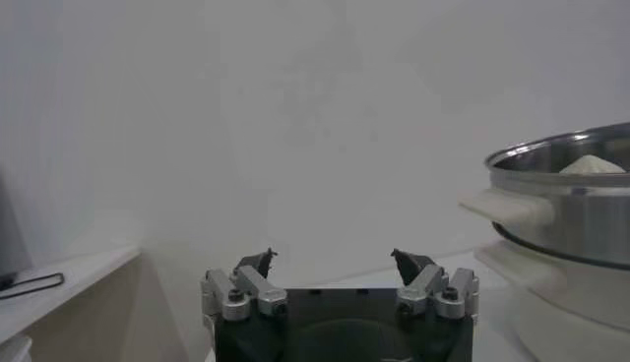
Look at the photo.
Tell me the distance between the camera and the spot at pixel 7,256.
Relative to the camera, the spot at pixel 7,256 sits at a depth of 66.6 cm.
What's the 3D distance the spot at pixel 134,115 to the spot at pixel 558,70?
The vector from the spot at pixel 134,115 to the spot at pixel 558,70 has a length of 81.1 cm.
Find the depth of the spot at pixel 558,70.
The spot at pixel 558,70 lies at roughly 60.6 cm from the camera.
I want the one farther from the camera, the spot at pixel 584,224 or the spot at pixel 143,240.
Of the spot at pixel 584,224 and the spot at pixel 143,240, the camera is farther from the spot at pixel 143,240.
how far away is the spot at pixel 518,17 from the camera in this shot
The estimated depth of the spot at pixel 518,17 from the camera is 58.7 cm.
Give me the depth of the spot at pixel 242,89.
Relative to the camera, the spot at pixel 242,89 sits at a depth of 60.9 cm.
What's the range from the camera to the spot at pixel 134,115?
The spot at pixel 134,115 has a depth from the camera of 61.6 cm.
